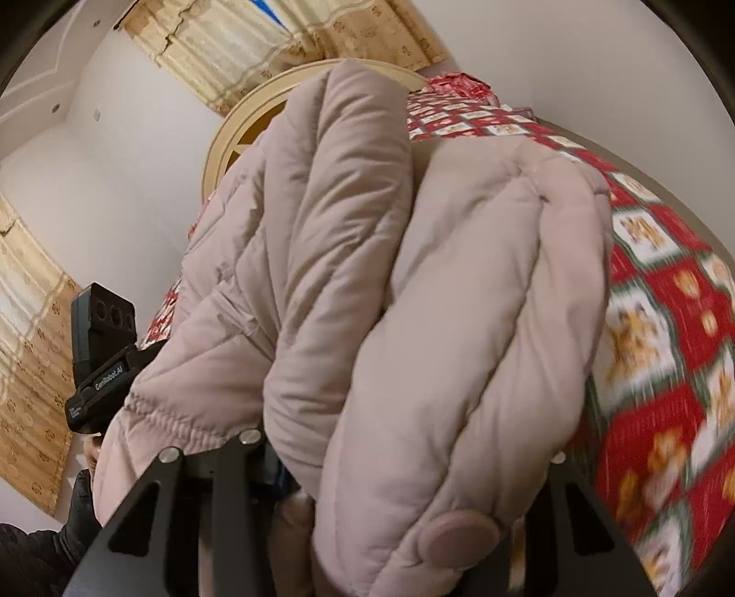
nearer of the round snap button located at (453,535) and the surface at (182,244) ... round snap button located at (453,535)
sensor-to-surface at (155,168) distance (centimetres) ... 157.9
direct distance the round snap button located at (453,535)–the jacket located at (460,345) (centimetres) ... 4.3
